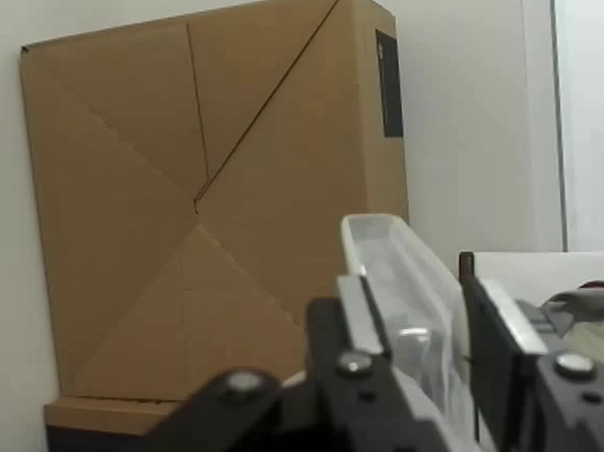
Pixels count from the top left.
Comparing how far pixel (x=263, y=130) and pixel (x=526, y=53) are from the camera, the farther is pixel (x=526, y=53).
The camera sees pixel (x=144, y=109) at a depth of 1.28 m.
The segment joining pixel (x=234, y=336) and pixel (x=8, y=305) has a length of 0.40 m.
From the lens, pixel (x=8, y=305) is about 1.29 m away.
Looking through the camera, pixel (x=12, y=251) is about 1.31 m away.
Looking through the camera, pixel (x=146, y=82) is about 1.28 m away.
